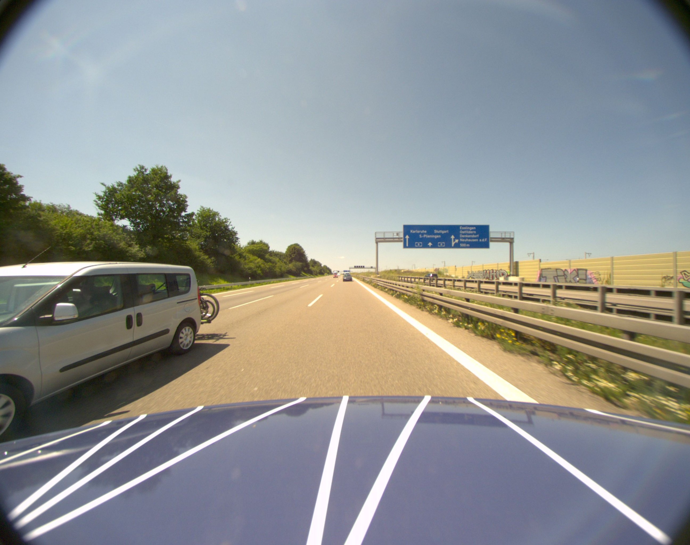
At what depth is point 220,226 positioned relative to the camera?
36513 mm

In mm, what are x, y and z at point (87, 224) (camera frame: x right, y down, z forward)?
(-19801, -3887, 18559)

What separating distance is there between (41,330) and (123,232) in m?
28.1

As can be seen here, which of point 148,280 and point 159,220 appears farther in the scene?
point 159,220

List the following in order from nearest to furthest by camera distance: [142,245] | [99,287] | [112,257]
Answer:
1. [99,287]
2. [112,257]
3. [142,245]

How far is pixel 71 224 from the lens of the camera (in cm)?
1760

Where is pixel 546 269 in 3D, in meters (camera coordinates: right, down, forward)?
(28.70, -0.86, 34.74)

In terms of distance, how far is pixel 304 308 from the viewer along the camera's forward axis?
39.0 feet

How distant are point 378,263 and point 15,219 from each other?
36422 millimetres

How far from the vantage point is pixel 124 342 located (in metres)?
3.55

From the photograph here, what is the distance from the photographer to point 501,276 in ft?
139

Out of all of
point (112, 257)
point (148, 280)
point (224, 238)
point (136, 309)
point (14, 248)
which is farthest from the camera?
point (224, 238)

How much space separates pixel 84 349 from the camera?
3.00 metres

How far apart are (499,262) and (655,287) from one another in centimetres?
2707

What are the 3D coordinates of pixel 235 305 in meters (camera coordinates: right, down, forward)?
(-6.18, 1.72, 13.53)

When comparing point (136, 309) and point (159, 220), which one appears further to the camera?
point (159, 220)

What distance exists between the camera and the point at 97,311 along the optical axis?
3.61m

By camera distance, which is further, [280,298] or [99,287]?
[280,298]

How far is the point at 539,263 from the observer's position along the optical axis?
35980 millimetres

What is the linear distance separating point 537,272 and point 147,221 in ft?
169

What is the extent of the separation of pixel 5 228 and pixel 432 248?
4243 centimetres

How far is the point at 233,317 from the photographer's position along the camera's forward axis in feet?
32.3

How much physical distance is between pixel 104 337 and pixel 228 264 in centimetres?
4083
